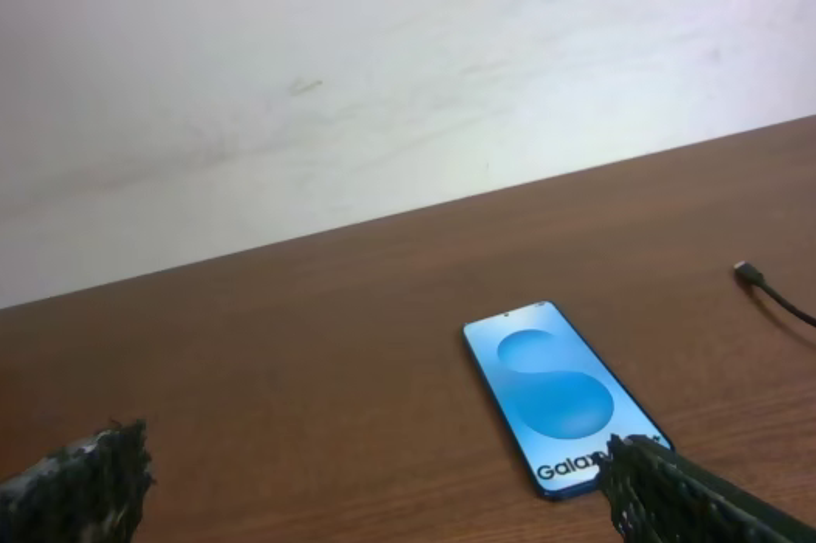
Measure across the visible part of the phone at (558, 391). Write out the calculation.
Real size ≈ 7.6 cm
Edge pixels: (504, 419), (607, 367)
Apparent size = √((607 − 504)² + (419 − 367)²) = 115 px
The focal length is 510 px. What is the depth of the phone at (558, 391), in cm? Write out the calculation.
Depth = focal length × real size ÷ apparent size = 510 × 7.6 ÷ 115 = 33.7 cm
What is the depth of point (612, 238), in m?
0.467
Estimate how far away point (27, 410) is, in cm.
44.5
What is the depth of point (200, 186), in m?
0.603
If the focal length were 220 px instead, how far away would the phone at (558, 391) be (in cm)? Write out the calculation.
Depth = focal length × real size ÷ apparent size = 220 × 7.6 ÷ 115 = 14.5 cm
